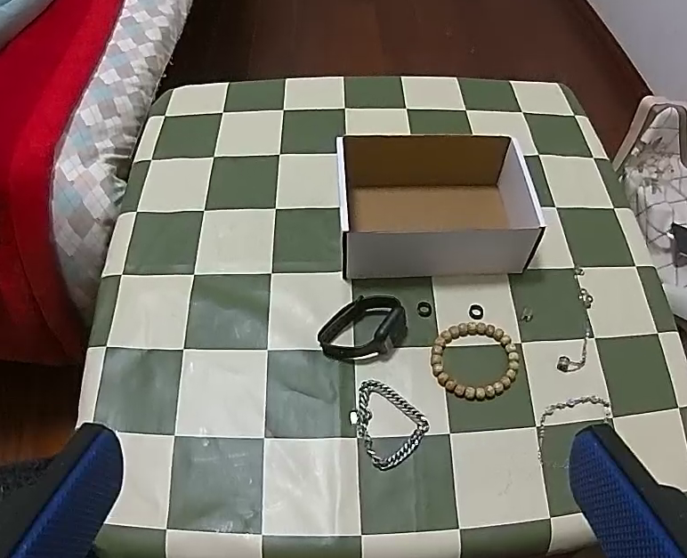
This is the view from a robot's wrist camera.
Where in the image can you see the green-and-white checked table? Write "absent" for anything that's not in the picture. x=250, y=376
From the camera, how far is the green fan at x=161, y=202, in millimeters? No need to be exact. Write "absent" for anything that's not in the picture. absent
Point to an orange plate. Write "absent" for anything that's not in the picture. absent
